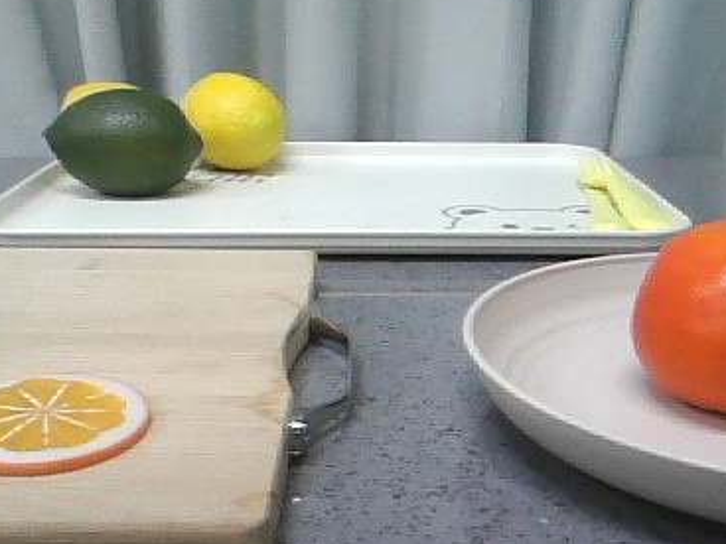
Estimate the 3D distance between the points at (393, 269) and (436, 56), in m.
0.331
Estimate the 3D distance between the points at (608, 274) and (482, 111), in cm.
39.5
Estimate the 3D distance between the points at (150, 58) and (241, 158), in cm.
22.5
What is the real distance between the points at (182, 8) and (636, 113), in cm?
35.5
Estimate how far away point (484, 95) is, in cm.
73.7
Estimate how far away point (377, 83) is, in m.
0.815
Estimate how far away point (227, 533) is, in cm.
22.8
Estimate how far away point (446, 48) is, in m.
0.739
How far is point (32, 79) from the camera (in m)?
0.731
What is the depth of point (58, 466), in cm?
24.8
